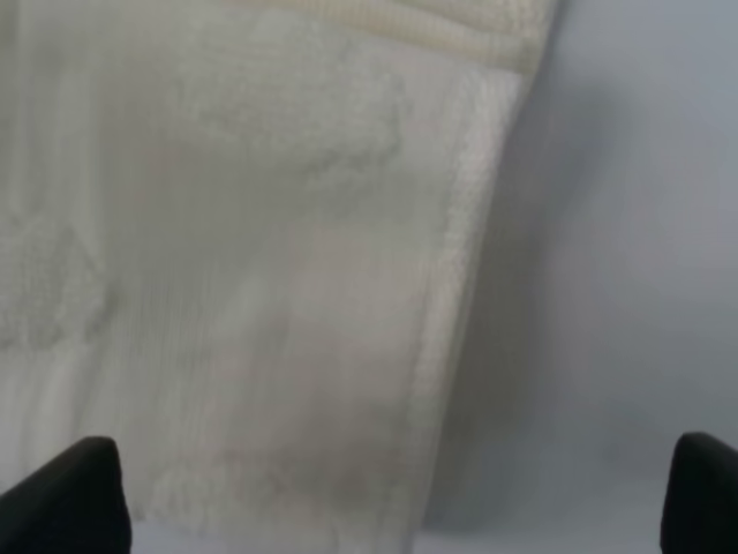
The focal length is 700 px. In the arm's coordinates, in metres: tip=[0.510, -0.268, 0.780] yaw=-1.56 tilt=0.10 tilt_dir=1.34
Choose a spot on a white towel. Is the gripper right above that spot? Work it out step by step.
White towel: pixel (298, 364)
Spot straight below the gripper: (391, 377)
Offset right in the picture ≈ -0.020 m
Offset up in the picture ≈ -0.001 m
Picture right, in the arm's axes = (cos(yaw), sin(yaw)) = (cos(-1.56), sin(-1.56)) = (0.011, -1.000)
Picture up, in the arm's axes = (-sin(yaw), cos(yaw)) = (1.000, 0.011)
Move = offset right × picture right + offset up × picture up = -0.020 × (0.011, -1.000) + (-0.001) × (1.000, 0.011) = (-0.001, 0.020) m
Target = tip + move = (0.510, -0.268) + (-0.001, 0.020) = (0.509, -0.248) m
Length of the move = √((-0.001)² + 0.020²) = 0.02002 m
Lined up (within 0.02 m)? 0.02002 ≥ 0.02, so no
